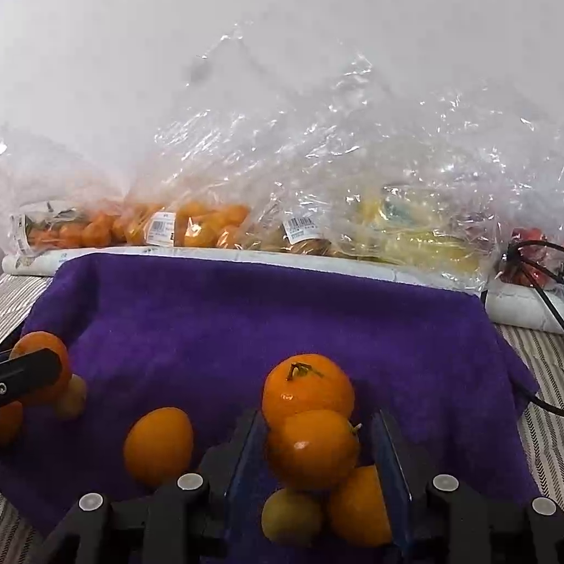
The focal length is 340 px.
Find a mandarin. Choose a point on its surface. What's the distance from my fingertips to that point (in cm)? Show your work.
Where the fingertips would meet: at (320, 425), depth ≈ 12.9 cm
Mandarin: at (313, 447), depth ≈ 11.3 cm
Ahead = object depth - fingertip depth = 11.3 - 12.9 = -1.6 cm
Right of the fingertips ≈ -0.3 cm
Down from the fingertips ≈ 0.4 cm
Total distance = √(ahead² + right² + down²) = √((-1.6)² + (-0.3)² + 0.4²) = 1.7 cm
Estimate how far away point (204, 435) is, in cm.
16.4
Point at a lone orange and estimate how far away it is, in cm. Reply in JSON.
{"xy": [158, 445], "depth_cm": 13.0}
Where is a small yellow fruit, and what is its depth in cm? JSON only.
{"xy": [293, 519], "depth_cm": 11.5}
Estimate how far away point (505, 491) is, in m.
0.11
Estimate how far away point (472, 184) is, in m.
0.24
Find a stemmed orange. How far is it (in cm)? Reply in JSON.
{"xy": [308, 387], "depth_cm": 14.5}
